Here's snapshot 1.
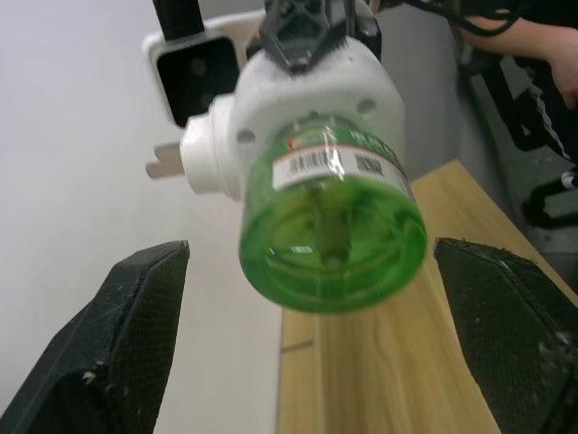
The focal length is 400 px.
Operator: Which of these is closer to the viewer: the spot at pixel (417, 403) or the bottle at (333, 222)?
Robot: The bottle at (333, 222)
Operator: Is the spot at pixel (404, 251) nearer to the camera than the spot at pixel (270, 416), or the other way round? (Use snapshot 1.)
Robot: The spot at pixel (404, 251)
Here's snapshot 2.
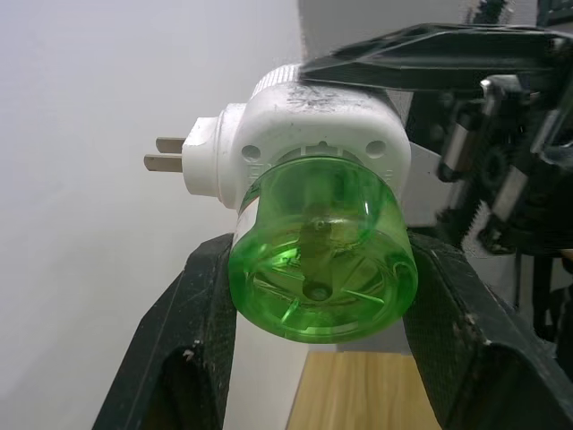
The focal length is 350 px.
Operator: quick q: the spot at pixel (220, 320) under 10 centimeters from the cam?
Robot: Yes
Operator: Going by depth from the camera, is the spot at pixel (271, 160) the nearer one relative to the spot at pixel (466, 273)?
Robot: No
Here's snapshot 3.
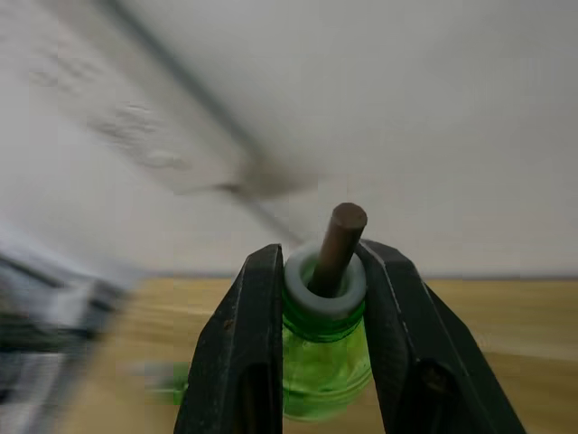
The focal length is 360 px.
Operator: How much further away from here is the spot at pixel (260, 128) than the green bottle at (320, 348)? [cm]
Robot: About 13.0 centimeters
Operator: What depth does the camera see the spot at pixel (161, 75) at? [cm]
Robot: About 18.0 centimeters
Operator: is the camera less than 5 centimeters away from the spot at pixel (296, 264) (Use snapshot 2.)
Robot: No
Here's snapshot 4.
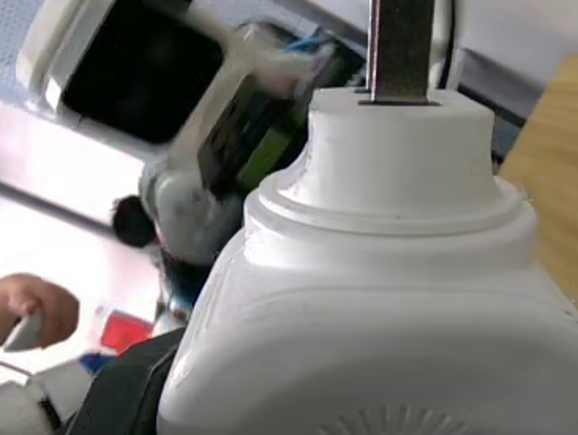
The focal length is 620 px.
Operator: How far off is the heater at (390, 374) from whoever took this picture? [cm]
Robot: About 6.3 centimeters
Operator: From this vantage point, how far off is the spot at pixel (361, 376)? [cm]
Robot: About 6.3 centimeters
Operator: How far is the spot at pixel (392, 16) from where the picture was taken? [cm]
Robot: About 7.4 centimeters
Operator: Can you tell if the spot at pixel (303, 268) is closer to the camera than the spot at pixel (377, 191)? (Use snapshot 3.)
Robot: Yes
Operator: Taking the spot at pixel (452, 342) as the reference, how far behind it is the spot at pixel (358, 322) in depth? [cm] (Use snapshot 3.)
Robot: About 2.3 centimeters
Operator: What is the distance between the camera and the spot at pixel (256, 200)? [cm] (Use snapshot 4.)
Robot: About 8.2 centimeters
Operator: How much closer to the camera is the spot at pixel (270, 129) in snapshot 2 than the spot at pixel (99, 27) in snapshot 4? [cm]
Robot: 8.9 centimeters
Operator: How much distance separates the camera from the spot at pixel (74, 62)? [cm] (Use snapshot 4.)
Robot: About 17.7 centimeters
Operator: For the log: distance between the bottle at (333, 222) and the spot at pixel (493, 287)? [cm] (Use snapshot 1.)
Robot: About 3.6 centimeters
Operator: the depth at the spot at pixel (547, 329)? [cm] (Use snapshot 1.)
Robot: About 6.3 centimeters
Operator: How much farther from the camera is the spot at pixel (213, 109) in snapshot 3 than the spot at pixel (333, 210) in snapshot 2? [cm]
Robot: 13.3 centimeters
